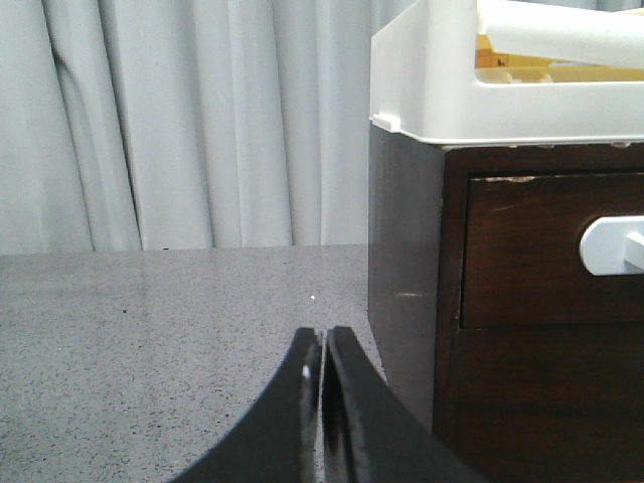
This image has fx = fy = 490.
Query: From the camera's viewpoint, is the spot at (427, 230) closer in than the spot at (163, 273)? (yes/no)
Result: Yes
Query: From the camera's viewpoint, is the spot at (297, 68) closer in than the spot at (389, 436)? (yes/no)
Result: No
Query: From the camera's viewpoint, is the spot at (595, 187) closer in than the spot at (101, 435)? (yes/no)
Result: Yes
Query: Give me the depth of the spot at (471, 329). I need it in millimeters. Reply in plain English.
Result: It's roughly 257 millimeters from the lens.
